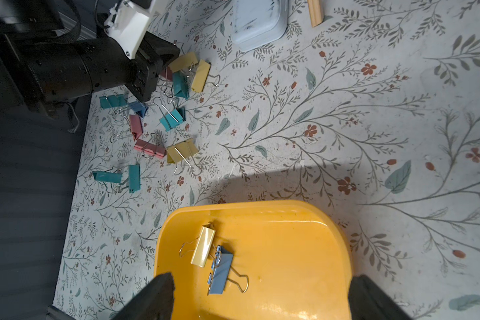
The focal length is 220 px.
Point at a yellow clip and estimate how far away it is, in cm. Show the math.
Position in the image: (203, 68)
Endpoints: (195, 91), (205, 61)
Apparent size = sqrt((205 - 195)^2 + (91 - 61)^2) = 32 px
Actual size: about 5.5 cm
Depth = focal length * actual size / apparent size = 220 * 5.5 / 32 = 37.8 cm
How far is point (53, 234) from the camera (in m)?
0.601
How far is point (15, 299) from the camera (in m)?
0.534
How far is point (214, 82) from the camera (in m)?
0.400
